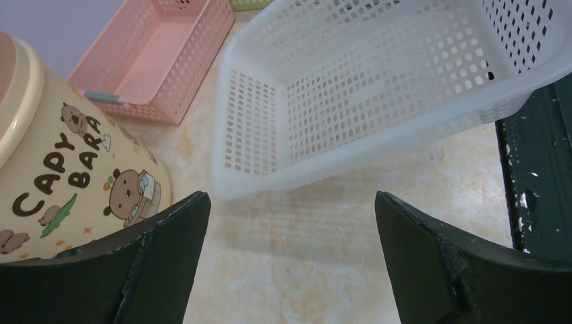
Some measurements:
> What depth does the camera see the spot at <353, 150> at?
23.3 cm
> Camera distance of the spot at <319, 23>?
39.6 cm
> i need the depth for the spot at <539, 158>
34.0 cm
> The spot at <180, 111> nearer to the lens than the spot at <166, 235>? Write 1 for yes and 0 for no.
0
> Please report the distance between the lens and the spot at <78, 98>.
30.4 cm
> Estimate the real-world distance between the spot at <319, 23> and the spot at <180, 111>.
26.9 cm
